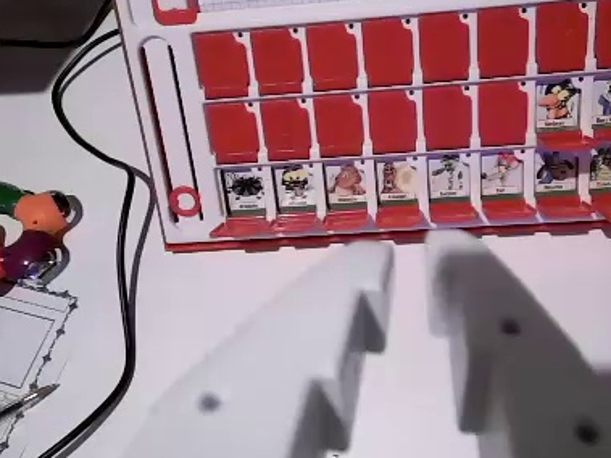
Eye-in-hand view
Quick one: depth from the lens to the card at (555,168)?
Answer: 32.5 cm
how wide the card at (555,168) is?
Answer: 2.3 cm
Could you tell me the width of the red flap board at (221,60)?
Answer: 2.8 cm
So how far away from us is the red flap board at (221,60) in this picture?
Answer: 31.1 cm
